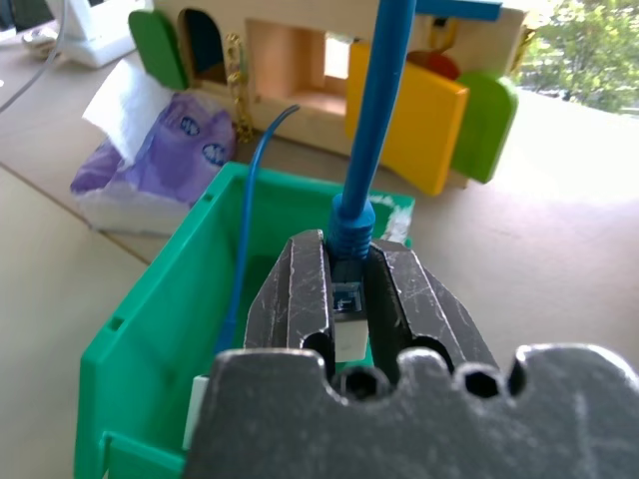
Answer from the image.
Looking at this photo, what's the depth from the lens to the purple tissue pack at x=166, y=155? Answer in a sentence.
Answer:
In this image, the depth of the purple tissue pack at x=166, y=155 is roughly 31.2 centimeters.
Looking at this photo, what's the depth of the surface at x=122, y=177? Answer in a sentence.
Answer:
In this image, the depth of the surface at x=122, y=177 is roughly 28.8 centimeters.
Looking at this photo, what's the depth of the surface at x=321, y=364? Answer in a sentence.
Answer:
In this image, the depth of the surface at x=321, y=364 is roughly 5.1 centimeters.
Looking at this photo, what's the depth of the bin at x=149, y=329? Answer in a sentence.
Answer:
In this image, the depth of the bin at x=149, y=329 is roughly 18.1 centimeters.
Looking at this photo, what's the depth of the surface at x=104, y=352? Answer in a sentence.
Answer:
In this image, the depth of the surface at x=104, y=352 is roughly 15.6 centimeters.
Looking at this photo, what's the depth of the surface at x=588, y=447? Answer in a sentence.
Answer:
In this image, the depth of the surface at x=588, y=447 is roughly 4.0 centimeters.
